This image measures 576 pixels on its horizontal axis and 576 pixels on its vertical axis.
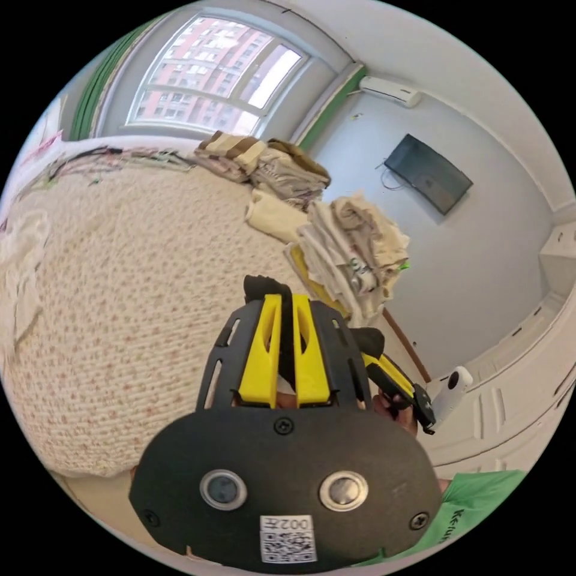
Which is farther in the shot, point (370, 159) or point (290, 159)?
point (370, 159)

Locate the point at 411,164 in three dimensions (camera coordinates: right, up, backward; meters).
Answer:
(1.422, 1.519, -1.344)

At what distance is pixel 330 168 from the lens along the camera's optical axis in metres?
2.088

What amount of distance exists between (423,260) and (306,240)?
1.950m

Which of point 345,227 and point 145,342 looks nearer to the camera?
point 145,342

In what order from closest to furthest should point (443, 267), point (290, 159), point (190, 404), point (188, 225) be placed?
point (190, 404)
point (188, 225)
point (290, 159)
point (443, 267)

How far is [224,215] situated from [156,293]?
0.400m

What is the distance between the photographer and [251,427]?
0.147 feet

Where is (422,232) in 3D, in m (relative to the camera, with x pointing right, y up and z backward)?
(1.561, 0.728, -1.586)

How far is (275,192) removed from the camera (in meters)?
0.790

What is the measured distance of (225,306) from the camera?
35.7 cm

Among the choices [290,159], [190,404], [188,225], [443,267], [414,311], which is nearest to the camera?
[190,404]

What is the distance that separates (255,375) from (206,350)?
0.263 m

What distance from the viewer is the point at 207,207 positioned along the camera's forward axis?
0.542 meters

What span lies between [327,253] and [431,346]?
2.404 meters

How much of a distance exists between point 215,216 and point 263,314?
58.0cm

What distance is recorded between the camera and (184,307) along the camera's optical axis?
0.996ft

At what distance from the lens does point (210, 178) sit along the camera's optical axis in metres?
0.698

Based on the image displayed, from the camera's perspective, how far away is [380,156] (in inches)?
63.00

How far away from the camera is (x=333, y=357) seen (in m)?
0.076

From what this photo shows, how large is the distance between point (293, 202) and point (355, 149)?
6.597ft

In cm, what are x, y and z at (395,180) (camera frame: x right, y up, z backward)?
(129.8, 140.1, -160.0)
